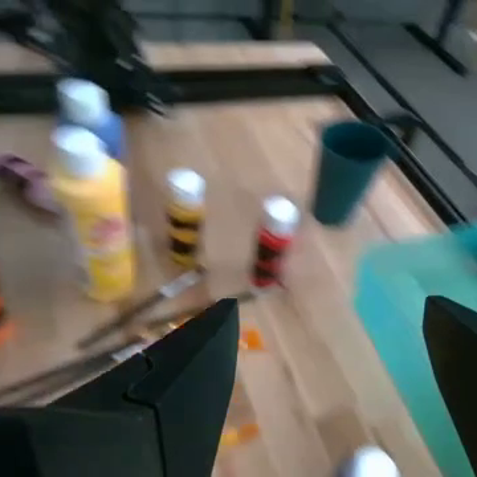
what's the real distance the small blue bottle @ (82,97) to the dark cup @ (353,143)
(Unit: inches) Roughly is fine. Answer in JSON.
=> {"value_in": 11}
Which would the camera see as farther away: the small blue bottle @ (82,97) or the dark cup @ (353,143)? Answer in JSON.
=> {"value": "dark cup"}
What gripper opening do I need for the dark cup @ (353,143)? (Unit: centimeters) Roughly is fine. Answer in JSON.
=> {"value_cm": 6}
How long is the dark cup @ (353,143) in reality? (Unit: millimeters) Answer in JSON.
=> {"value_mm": 111}
